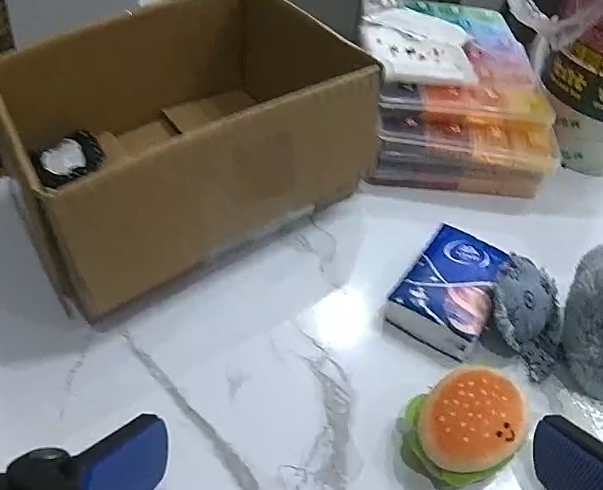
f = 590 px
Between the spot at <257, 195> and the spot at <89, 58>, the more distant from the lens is the spot at <89, 58>.
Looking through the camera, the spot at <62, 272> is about 0.277m away.
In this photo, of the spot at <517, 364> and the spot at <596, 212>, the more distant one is the spot at <596, 212>.
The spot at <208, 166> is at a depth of 0.286m.
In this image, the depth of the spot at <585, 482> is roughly 0.103m.
